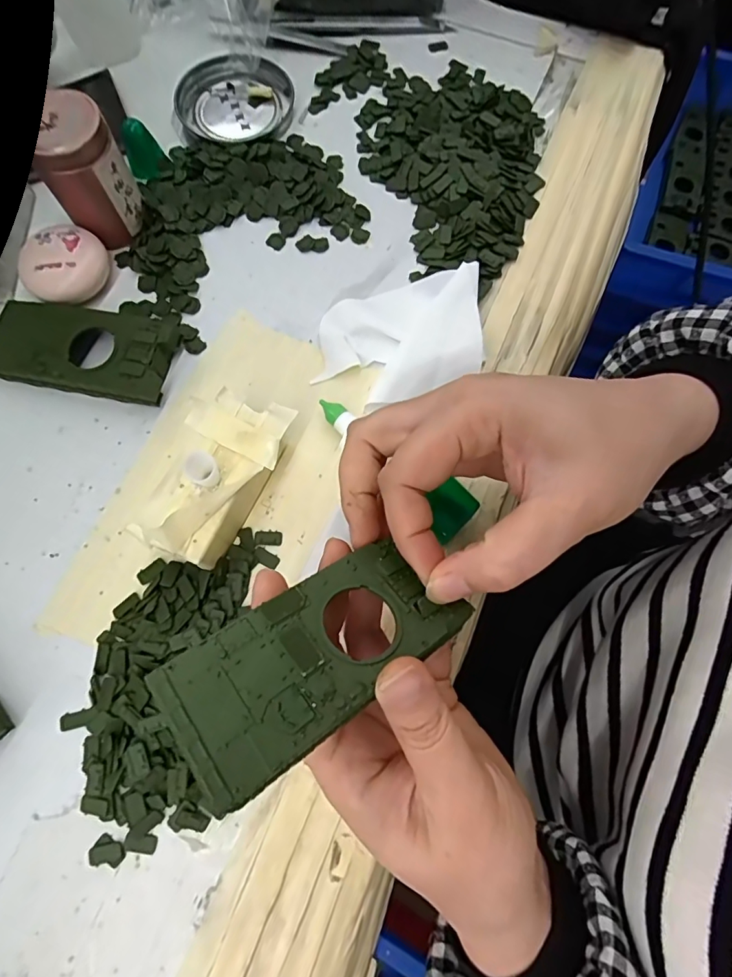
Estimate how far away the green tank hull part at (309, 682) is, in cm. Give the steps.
Opposite edges: (194, 780), (470, 603)
Real size ≈ 10.8 cm
Apparent size = √((470 − 194)² + (780 − 603)²) = 328 px
Focal length ≈ 480 px
Depth = focal length × real size ÷ apparent size = 480 × 10.8 ÷ 328 = 15.8 cm
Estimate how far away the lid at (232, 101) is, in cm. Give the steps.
Opposite edges: (173, 99), (294, 99)
Real size ≈ 8.5 cm
Apparent size = 294 − 173 = 121 px
Depth = focal length × real size ÷ apparent size = 480 × 8.5 ÷ 121 = 33.7 cm
